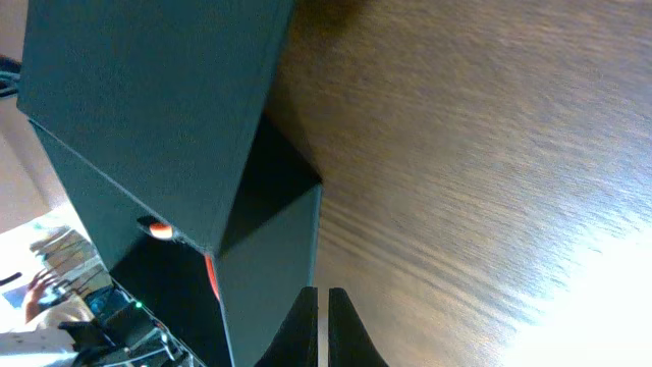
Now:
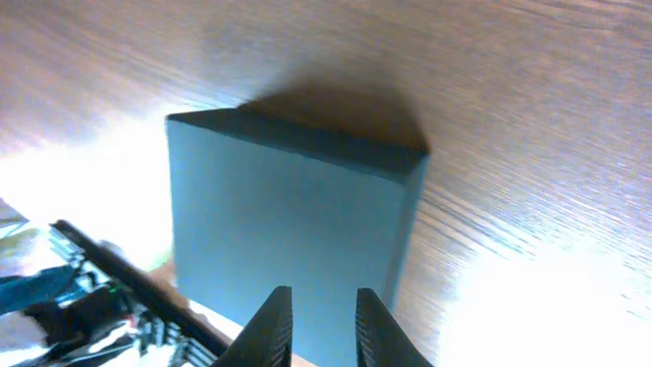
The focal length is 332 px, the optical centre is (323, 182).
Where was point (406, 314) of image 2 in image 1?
hidden
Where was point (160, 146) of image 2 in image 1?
hidden
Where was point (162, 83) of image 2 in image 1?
hidden
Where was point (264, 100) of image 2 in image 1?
hidden
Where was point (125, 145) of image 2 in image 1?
hidden
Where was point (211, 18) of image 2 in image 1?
hidden
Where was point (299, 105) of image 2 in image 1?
hidden
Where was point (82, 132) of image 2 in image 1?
hidden
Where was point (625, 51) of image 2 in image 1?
out of view
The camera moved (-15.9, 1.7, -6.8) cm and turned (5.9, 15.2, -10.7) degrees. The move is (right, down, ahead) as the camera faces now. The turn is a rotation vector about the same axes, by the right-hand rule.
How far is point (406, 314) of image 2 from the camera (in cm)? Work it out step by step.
In image 1: hidden, so can't triangulate
Depth by eye: about 31.9 cm
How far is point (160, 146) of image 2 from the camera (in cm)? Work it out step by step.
In image 1: hidden, so can't triangulate
Depth by eye: about 40.7 cm
